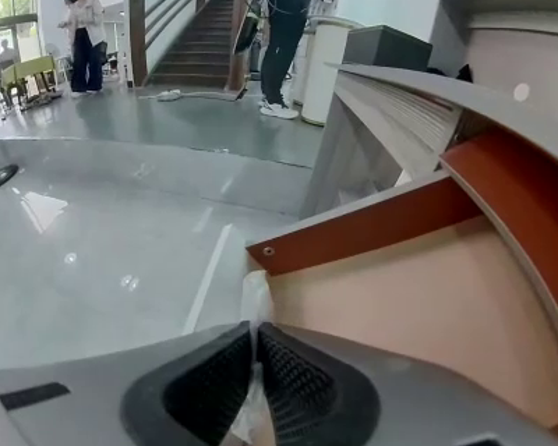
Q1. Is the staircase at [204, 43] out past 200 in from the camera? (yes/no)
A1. No

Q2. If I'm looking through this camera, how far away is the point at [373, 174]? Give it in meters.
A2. About 0.836 m.

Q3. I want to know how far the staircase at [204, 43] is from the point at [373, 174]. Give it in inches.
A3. Best guess: 138.4 in.

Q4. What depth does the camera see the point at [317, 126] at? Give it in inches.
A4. It's about 61.1 in away.

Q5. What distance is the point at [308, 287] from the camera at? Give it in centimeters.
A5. 21.7 cm from the camera.

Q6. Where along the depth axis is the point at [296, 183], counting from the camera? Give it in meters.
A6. Roughly 1.019 m.

